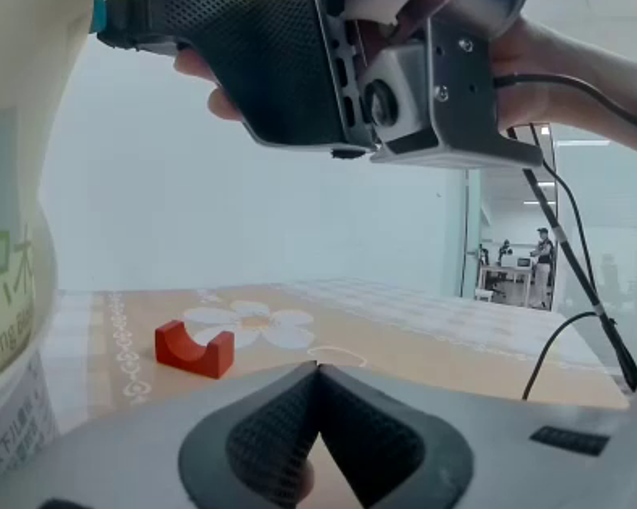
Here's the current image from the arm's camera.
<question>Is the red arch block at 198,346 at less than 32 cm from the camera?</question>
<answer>yes</answer>
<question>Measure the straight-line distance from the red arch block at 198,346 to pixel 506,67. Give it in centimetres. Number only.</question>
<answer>29.3</answer>
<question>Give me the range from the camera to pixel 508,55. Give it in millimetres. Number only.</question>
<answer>87</answer>
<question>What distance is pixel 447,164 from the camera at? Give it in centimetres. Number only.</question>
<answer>9.2</answer>
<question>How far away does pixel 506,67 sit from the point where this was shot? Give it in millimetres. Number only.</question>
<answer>89</answer>
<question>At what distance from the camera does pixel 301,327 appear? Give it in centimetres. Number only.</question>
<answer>31.9</answer>
